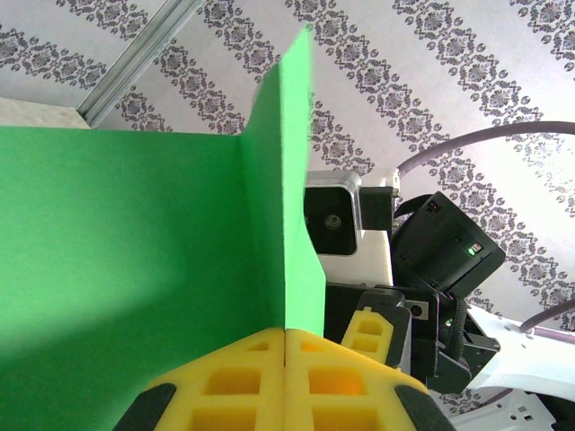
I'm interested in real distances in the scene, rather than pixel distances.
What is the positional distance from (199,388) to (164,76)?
0.783m

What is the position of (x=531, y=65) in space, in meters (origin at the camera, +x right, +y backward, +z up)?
(0.431, -0.603, 0.263)

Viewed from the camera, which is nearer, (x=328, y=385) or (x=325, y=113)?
(x=328, y=385)

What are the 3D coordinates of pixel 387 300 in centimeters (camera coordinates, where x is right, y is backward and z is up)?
(5.3, -17.5, -4.1)

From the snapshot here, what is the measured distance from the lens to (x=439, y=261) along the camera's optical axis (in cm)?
23.8

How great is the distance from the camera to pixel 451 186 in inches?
26.06

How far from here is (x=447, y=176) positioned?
26.02 inches

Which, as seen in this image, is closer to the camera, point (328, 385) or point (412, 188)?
point (328, 385)

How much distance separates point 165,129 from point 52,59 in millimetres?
227

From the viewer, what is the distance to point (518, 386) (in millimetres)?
322

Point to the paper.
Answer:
[135, 251]

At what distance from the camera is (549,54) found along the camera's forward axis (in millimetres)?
595

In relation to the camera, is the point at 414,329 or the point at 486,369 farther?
the point at 486,369

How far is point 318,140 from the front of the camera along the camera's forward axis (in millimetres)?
692

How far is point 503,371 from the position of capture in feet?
0.992

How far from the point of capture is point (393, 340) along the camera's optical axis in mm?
150

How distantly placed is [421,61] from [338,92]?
0.157 metres

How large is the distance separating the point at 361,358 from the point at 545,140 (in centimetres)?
72.4
